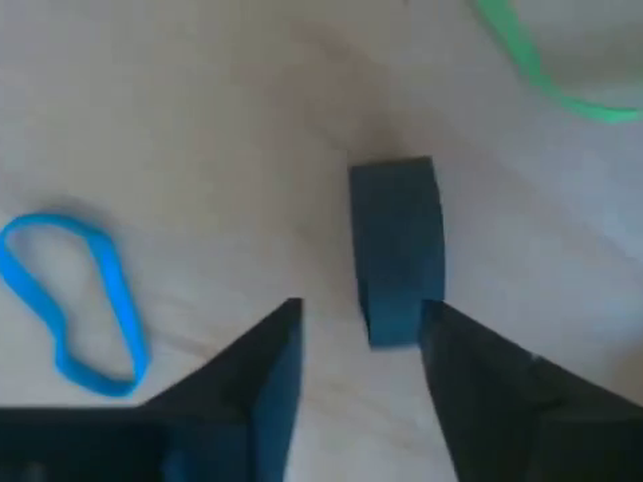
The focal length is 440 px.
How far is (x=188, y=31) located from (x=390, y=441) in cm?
15.7

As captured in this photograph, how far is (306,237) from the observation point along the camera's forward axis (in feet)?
0.415

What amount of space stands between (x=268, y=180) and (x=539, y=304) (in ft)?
0.299

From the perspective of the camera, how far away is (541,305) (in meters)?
0.135

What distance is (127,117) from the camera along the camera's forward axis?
0.111 m

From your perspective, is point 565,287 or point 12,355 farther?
point 12,355

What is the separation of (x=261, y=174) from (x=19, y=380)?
129 mm

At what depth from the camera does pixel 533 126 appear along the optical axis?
107 millimetres

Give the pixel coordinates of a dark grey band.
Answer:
(397,248)

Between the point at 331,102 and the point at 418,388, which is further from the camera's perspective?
the point at 418,388

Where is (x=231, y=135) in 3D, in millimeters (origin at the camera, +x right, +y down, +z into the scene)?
(-23, -27, 112)

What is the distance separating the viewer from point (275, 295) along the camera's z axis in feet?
0.450

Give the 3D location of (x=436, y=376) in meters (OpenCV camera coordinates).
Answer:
(0.026, 0.031, 0.099)

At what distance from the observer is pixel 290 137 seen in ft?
0.367

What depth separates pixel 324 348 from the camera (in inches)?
5.83

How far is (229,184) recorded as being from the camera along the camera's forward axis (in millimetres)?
119

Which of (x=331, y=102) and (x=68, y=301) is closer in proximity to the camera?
(x=331, y=102)

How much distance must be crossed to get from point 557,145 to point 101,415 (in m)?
0.114
